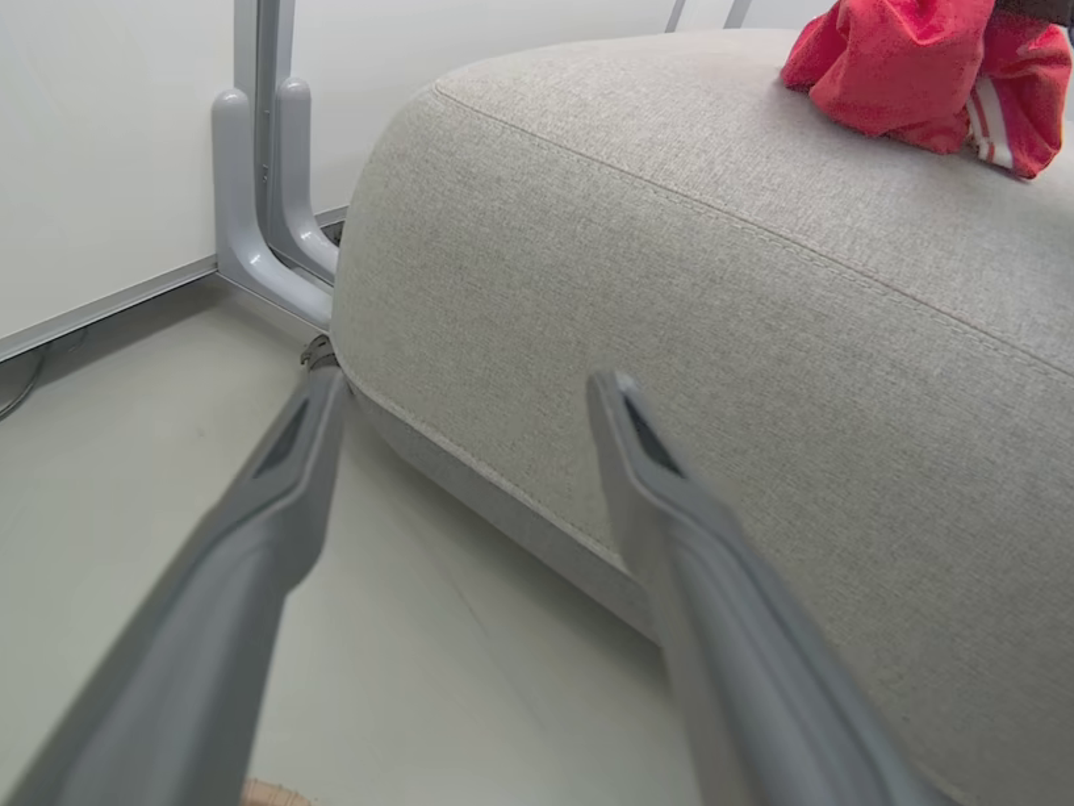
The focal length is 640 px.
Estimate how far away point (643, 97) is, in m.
0.37
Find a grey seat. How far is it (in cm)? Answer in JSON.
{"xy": [989, 397], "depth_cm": 25.8}
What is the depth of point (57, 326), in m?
0.53
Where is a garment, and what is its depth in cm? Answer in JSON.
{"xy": [930, 71], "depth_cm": 31.8}
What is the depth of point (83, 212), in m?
0.50
